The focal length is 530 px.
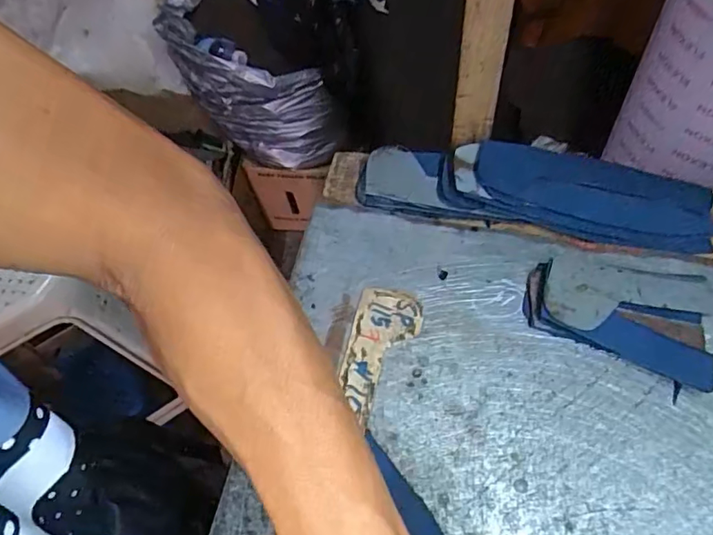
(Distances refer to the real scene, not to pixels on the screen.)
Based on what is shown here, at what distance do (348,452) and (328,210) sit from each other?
0.314 metres

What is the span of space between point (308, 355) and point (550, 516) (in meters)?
0.249

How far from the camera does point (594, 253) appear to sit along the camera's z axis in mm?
471

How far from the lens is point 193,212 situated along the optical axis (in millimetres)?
226

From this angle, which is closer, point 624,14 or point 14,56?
point 14,56

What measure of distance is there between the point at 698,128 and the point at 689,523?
0.567m

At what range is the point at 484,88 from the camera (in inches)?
18.51

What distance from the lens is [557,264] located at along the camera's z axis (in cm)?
45.3

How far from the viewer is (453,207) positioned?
1.640 feet

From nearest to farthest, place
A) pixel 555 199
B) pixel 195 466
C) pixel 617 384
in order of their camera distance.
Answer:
1. pixel 617 384
2. pixel 555 199
3. pixel 195 466

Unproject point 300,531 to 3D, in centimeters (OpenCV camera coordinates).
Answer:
(-2.4, 11.3, 22.3)

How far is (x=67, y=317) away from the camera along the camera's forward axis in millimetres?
926

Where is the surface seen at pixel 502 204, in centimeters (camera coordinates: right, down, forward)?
(13.5, -5.8, 48.9)

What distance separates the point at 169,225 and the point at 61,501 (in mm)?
182

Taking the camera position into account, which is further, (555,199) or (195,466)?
(195,466)

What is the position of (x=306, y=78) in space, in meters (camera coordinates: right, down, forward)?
(-0.113, -0.431, 1.211)

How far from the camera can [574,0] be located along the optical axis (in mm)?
1028

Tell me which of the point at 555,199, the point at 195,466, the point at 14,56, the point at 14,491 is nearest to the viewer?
the point at 14,56

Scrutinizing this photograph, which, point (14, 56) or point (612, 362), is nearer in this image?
point (14, 56)

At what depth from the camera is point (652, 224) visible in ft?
1.551

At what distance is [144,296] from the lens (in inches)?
8.58

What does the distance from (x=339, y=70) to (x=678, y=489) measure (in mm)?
1108

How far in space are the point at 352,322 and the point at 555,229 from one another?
0.674 feet
